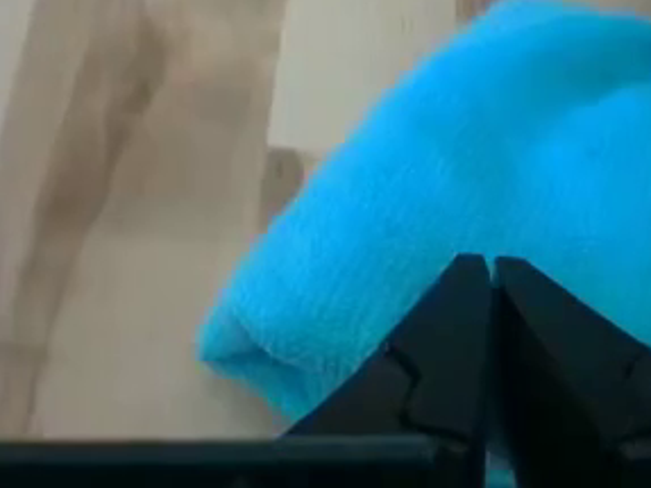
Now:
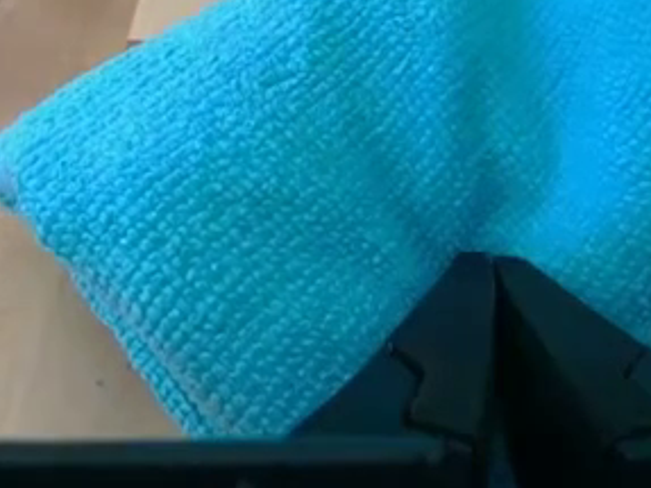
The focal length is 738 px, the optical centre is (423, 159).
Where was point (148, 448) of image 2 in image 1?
on the gripper
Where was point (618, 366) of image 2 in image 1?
on the gripper
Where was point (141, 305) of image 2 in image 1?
hidden
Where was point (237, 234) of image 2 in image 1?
hidden
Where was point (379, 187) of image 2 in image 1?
hidden
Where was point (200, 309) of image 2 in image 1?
hidden
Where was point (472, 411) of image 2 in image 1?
on the gripper
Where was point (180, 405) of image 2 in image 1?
hidden
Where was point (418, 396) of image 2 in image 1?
on the gripper
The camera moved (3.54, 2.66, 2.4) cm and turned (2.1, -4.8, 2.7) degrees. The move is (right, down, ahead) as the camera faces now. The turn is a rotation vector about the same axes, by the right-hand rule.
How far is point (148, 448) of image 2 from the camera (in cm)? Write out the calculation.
Same point in image 1: it moves with the camera, so can't triangulate
Depth ~ 3.5 cm
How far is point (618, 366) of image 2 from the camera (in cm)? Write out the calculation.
Same point in image 1: it moves with the camera, so can't triangulate
Depth ~ 7.0 cm
